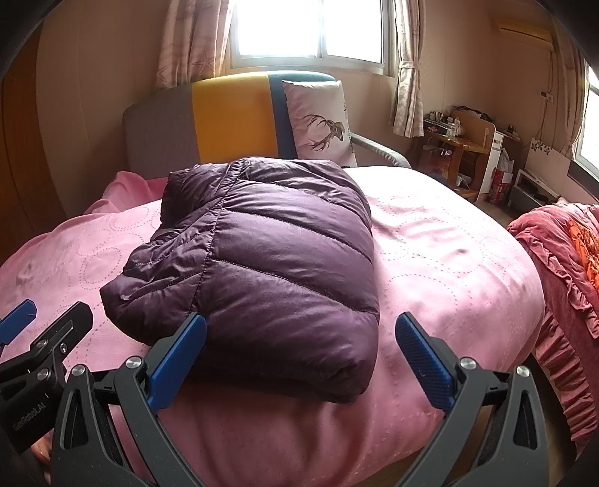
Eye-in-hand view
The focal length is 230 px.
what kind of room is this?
a bedroom
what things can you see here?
folded puffy jacket, bed, pillow, curtains, window, desk, gripper jaws
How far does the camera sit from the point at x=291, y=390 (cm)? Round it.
16
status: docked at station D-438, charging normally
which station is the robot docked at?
it's docked at station D-438.
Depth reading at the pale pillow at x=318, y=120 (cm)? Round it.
98
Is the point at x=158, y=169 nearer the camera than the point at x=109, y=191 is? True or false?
False.
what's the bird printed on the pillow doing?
it's not a bird on the pillow, it's a deer with antlers.
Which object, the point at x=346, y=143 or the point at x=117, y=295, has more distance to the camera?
point at x=346, y=143
